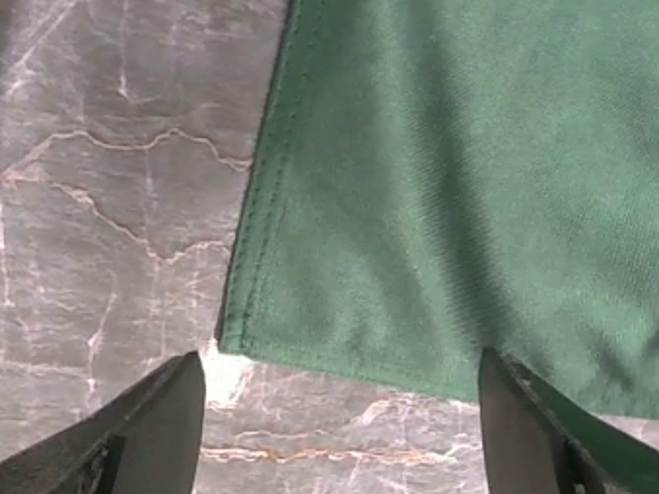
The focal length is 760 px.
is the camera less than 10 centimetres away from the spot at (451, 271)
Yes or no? no
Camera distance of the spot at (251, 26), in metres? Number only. 0.166
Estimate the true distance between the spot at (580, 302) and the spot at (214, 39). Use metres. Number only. 0.126
